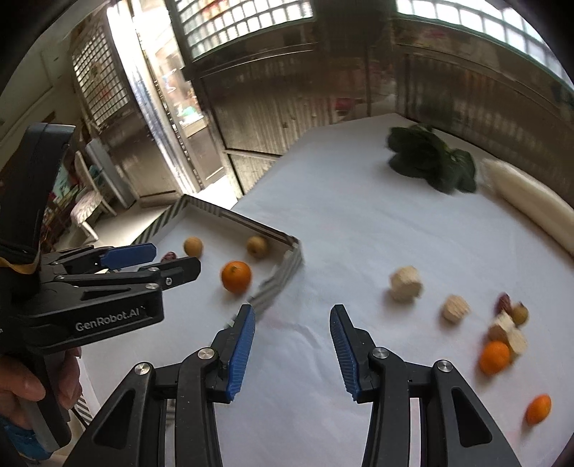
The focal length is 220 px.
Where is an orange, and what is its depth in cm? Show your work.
Pixel: (236, 273)
Opposite edges: (236, 260), (236, 293)
Apparent size = 293 − 260 = 33 px
Real size ≈ 3.2 cm
Distance = focal length × real size / apparent size = 220 × 3.2 / 33 = 21.3 cm
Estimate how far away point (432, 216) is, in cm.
24.2
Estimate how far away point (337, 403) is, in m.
0.147
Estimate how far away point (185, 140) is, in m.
1.537
